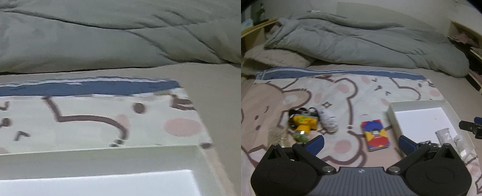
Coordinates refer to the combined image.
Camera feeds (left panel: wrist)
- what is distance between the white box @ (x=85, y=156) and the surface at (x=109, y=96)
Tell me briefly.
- Roughly 0.195 metres in a straight line.
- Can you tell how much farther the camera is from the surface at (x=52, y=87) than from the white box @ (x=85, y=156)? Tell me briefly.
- About 0.192 metres further away.
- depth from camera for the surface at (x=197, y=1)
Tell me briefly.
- Approximately 0.751 metres.
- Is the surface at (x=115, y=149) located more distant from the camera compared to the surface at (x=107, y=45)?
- no
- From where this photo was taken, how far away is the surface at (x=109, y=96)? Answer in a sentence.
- It's about 0.533 metres away.
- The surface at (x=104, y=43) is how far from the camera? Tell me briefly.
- Maybe 0.677 metres.
